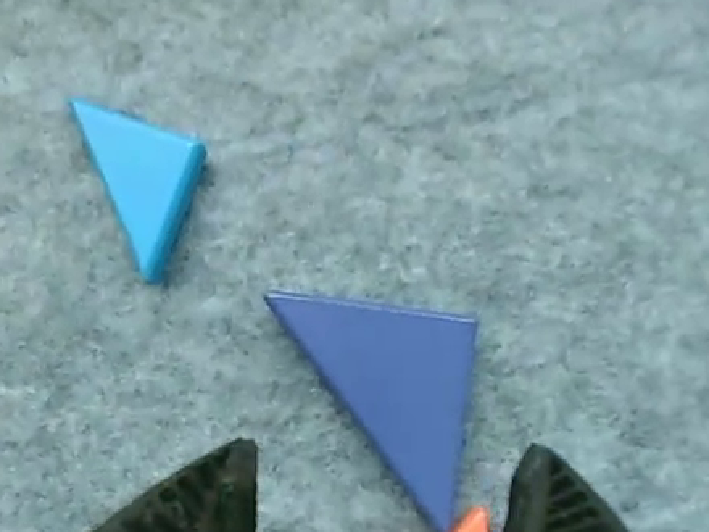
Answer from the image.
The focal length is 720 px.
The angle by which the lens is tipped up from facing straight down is 9°.
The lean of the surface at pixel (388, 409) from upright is 88°.
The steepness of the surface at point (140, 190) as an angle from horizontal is 2°.
